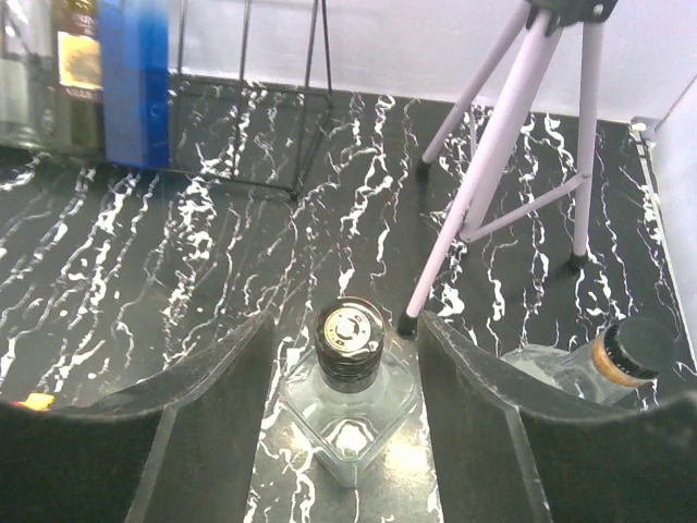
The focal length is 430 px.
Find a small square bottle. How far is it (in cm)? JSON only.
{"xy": [350, 394], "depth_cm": 20.3}
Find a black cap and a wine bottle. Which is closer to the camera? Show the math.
Black cap: pixel (639, 348), depth ≈ 19.2 cm
Wine bottle: pixel (78, 128), depth ≈ 54.4 cm
Comparison: 19.2 < 54.4
Closer to the camera: black cap
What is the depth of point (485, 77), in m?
0.389
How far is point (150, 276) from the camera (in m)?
0.505
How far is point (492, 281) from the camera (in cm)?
50.1
